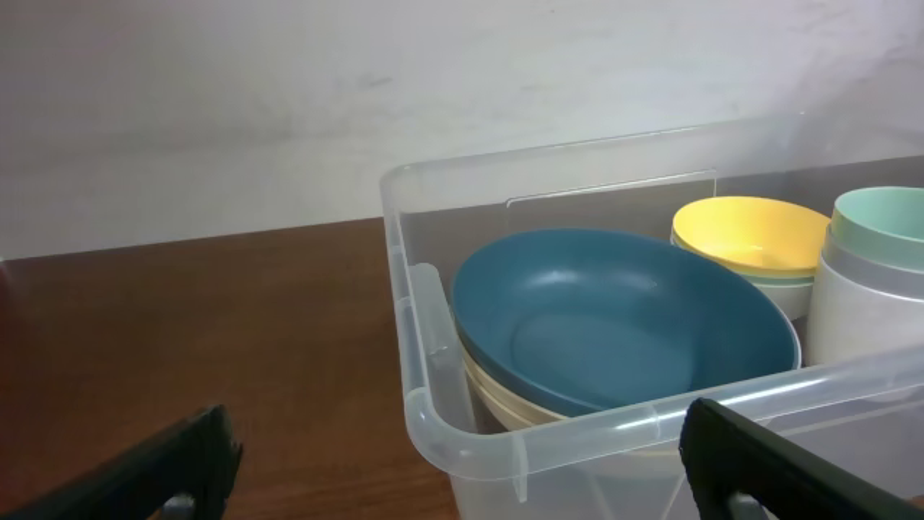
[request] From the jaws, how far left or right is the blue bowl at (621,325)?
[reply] Right 115 mm
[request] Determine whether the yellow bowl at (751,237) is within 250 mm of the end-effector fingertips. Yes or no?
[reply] No
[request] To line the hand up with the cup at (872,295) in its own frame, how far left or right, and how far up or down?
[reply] Right 222 mm; down 55 mm
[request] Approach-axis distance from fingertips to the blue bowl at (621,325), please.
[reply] 217 mm
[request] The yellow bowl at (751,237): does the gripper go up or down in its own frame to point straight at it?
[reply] Down
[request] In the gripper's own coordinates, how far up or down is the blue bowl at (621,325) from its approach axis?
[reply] Down 121 mm
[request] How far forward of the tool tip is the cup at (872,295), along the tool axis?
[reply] 148 mm
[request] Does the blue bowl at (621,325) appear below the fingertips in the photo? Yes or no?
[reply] No
